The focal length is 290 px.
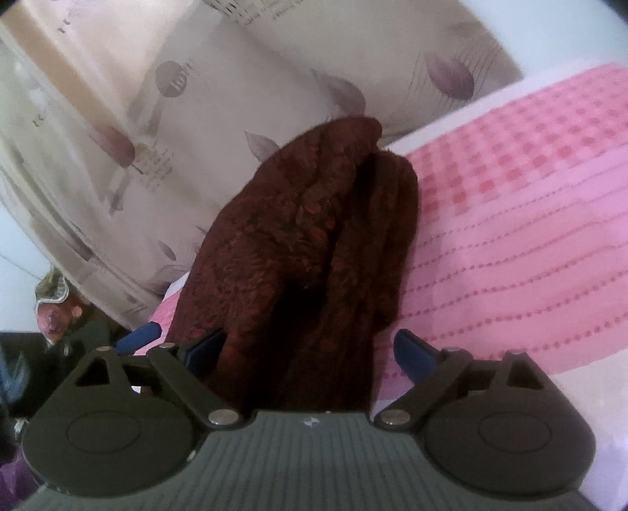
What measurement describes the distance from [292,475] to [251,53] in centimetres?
47.2

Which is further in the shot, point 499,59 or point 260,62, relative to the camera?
point 260,62

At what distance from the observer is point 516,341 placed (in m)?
0.110

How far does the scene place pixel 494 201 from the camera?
0.570 feet

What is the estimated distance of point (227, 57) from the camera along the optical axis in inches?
13.95

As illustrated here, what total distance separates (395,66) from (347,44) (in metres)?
0.068

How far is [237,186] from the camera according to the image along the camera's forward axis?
549mm

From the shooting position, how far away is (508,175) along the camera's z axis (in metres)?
0.177

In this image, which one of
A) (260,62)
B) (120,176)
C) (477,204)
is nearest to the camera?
(477,204)

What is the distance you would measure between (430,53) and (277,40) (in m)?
0.196

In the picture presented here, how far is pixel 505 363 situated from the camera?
2.92 inches

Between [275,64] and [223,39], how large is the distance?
98 millimetres

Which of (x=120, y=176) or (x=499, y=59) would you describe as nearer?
(x=499, y=59)

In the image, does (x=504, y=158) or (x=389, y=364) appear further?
(x=504, y=158)

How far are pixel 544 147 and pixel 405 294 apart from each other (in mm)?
166

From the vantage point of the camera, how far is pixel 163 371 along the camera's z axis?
72 millimetres

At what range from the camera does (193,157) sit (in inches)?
20.41

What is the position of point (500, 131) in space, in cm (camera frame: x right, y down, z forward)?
(18.1, -12.9, 21.6)

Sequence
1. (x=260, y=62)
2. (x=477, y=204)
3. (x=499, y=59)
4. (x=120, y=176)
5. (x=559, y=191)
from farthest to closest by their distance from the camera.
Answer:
(x=120, y=176)
(x=260, y=62)
(x=499, y=59)
(x=477, y=204)
(x=559, y=191)

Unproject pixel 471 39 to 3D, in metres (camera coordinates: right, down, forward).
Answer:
(0.202, -0.287, 0.243)

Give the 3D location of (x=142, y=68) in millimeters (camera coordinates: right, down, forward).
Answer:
(-320, -374, 387)

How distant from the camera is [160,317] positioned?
28.19 inches

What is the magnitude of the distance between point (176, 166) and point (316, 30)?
40.2 centimetres
